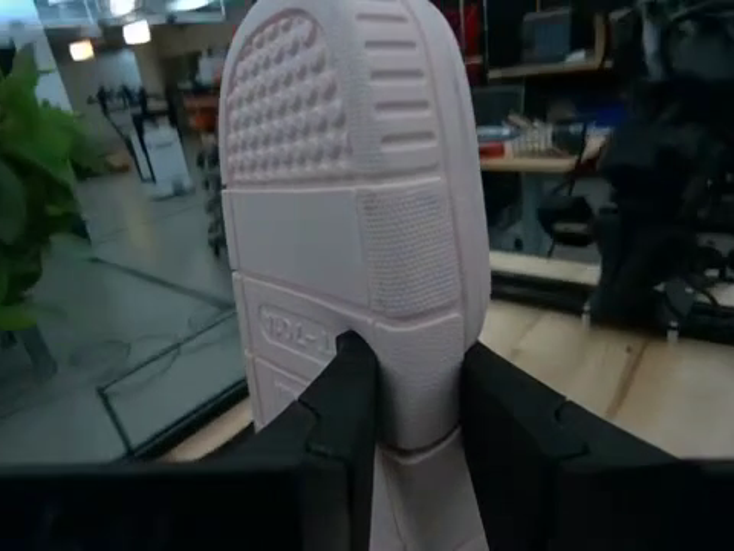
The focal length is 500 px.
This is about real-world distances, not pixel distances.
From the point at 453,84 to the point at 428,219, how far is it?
27mm

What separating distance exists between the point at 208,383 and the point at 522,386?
234.6cm

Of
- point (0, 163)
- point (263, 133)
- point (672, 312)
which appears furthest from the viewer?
point (672, 312)

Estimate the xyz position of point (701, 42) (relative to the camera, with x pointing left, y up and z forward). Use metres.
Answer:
(-0.262, 0.183, 0.384)

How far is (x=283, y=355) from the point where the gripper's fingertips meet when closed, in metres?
0.04

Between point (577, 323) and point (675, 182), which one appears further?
point (577, 323)

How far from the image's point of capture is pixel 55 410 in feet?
7.20

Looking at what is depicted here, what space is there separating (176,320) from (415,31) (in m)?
3.02

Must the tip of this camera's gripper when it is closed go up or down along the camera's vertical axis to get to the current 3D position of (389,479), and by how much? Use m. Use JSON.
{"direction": "down", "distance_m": 0.021}

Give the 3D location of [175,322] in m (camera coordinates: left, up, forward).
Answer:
(1.109, -0.271, 2.861)

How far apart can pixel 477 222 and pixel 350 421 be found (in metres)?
0.05

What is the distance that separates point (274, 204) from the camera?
0.393 ft

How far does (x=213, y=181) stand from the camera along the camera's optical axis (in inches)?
140.29

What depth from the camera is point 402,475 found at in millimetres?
95

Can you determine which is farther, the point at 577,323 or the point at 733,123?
the point at 577,323

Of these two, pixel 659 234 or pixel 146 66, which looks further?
pixel 146 66

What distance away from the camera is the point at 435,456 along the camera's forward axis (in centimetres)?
9.5

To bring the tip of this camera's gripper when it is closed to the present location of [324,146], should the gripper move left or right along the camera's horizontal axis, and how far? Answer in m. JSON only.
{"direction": "left", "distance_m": 0.019}

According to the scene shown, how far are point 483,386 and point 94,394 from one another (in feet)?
8.56

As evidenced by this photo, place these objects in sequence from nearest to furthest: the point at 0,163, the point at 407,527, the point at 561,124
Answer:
the point at 407,527, the point at 0,163, the point at 561,124

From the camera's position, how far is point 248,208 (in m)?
0.13

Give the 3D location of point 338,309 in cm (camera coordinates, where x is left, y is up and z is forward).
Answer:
(0.6, -0.7, 10.4)

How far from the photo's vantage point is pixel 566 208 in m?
0.45

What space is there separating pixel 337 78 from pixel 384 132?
1.5 cm

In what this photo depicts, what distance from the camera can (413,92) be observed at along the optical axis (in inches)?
3.56

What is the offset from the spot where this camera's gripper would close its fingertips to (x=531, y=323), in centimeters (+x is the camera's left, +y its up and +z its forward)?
(-23.2, -5.1, 61.7)

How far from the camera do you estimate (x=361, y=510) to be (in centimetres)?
7.0
